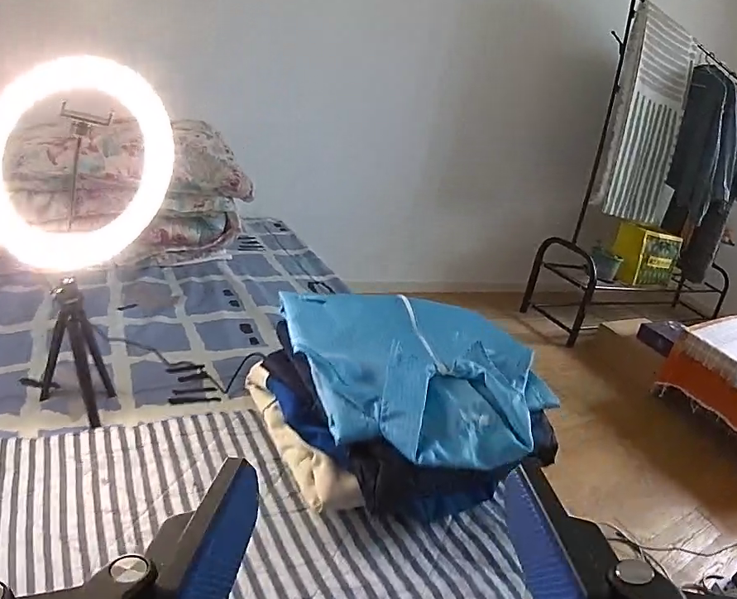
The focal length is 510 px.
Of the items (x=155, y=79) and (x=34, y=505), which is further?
(x=155, y=79)

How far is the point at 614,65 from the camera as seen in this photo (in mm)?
2026

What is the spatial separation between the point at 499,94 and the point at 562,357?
1.09 metres

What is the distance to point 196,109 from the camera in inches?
57.21

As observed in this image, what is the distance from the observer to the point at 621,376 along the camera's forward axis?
189.9 cm

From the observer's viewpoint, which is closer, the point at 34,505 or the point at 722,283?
the point at 34,505

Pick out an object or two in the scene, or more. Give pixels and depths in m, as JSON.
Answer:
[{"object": "tripod", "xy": [69, 304], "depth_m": 0.603}, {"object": "clothes rack", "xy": [674, 174], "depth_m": 2.088}, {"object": "striped mattress", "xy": [45, 547], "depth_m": 0.417}, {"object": "folded light-blue garment", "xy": [418, 369], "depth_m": 0.603}]

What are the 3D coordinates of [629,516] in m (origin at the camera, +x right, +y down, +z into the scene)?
(0.703, 0.570, 1.147)

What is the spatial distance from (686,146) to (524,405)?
210.1 cm

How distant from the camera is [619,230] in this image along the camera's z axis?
7.192 feet

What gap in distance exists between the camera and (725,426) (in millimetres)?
1479

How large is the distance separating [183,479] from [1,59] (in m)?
1.40

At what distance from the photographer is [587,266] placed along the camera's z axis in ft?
6.48

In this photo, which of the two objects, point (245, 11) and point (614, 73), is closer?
point (245, 11)

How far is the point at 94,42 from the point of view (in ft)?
4.04

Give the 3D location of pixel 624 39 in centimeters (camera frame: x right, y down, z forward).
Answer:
(104.6, -110.4, 172.6)

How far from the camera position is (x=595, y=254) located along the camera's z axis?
2117mm

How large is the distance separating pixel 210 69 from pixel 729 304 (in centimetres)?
318.5
